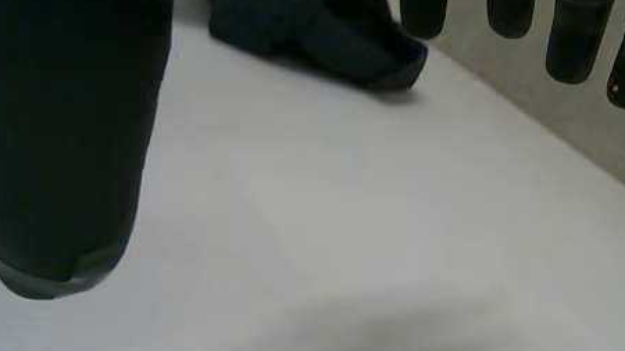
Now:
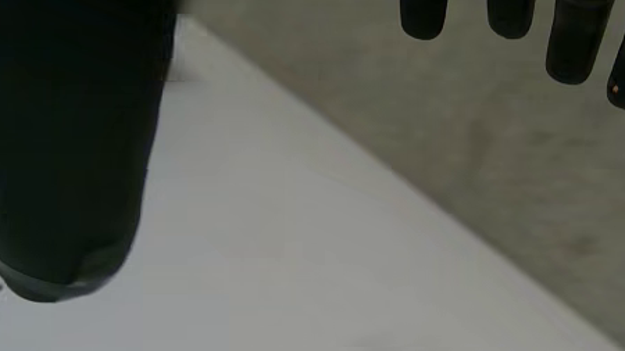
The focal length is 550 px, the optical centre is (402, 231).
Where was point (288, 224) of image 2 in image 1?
[571, 260]
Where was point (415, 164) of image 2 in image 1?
out of view
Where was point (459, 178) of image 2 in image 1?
out of view
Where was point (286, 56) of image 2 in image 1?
[523, 75]
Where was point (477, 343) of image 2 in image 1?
out of view
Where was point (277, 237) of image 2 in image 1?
[567, 276]
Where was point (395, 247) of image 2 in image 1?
out of view
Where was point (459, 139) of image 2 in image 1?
out of view
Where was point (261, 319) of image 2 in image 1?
out of view
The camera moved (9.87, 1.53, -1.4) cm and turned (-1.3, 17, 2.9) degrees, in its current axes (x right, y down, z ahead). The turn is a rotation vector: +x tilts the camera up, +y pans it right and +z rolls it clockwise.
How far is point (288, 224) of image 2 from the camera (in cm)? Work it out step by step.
Same point in image 1: (571, 260)
Lens distortion: small
Without the rotation = (571, 260) rotated by (1.3, -17, -2.9) degrees = (404, 242)
Shift in x = 404 - 288 = 116 px
Pixels from centre = 404 - 402 = 2 px
Depth = (focal length * move right - pixels from centre * move ahead) / shift = (550 * 9.87 - 2 * (-1.4)) / 116 = (5428.5 - (-2.8)) / 116 = 5431.3 / 116 = 46.8 cm
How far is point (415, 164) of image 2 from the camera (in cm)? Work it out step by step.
Same point in image 1: out of view, so can't triangulate
Depth ~ 74.9 cm
